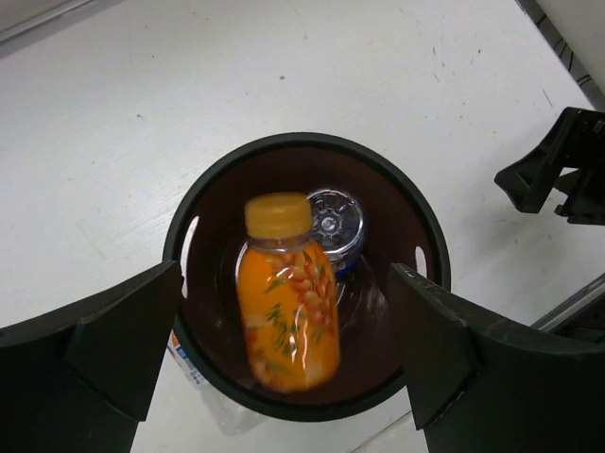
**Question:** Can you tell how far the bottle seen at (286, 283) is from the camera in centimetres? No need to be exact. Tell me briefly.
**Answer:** Estimated at 24 centimeters.

